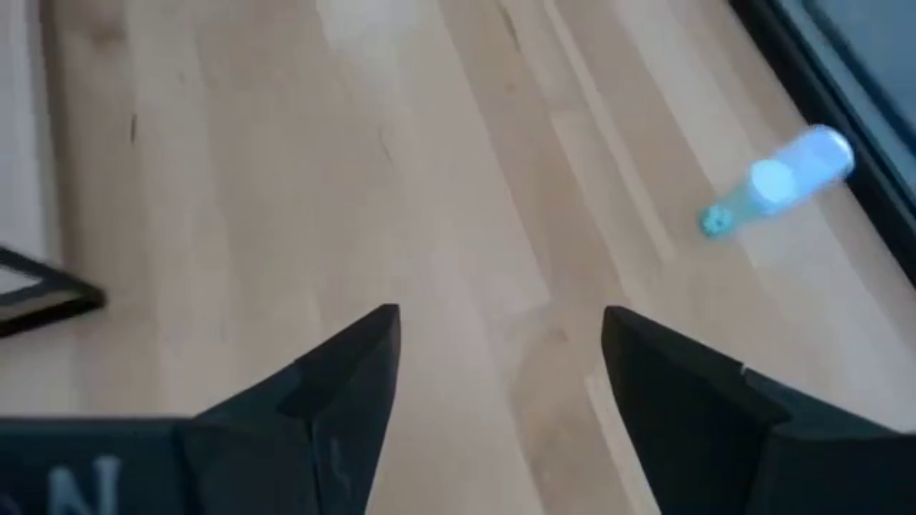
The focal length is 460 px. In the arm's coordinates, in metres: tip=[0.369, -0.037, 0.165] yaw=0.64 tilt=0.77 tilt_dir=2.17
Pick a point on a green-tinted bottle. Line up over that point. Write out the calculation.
Green-tinted bottle: at (773, 183)
Where the gripper would land: (463, 406)
Offset right in the picture ≈ 0.175 m
Offset up in the picture ≈ 0.116 m
Picture right, in the arm's axes = (cos(yaw), sin(yaw)) = (cos(0.64), sin(0.64)) = (0.802, 0.597)
Picture up, in the arm's axes = (-sin(yaw), cos(yaw)) = (-0.597, 0.802)
Move = offset right × picture right + offset up × picture up = 0.175 × (0.802, 0.597) + 0.116 × (-0.597, 0.802) = (0.071, 0.198) m
New position = tip + move = (0.369, -0.037) + (0.071, 0.198) = (0.440, 0.161) m
Length of the move = √(0.071² + 0.198²) = 0.210 m
Already lined up (within 0.02 m)? 0.210 ≥ 0.02, so no
